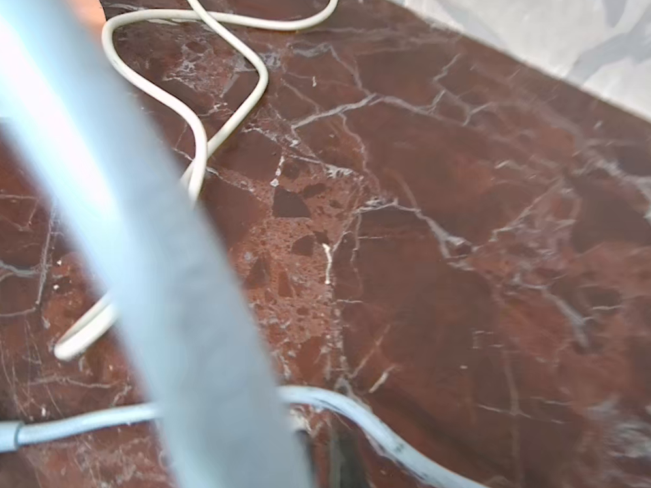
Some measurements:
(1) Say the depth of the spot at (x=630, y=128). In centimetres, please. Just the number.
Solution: 36.6
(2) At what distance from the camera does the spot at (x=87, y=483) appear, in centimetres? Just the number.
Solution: 21.0
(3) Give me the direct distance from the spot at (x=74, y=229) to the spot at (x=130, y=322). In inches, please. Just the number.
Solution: 3.2
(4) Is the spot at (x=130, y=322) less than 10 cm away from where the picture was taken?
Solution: No.
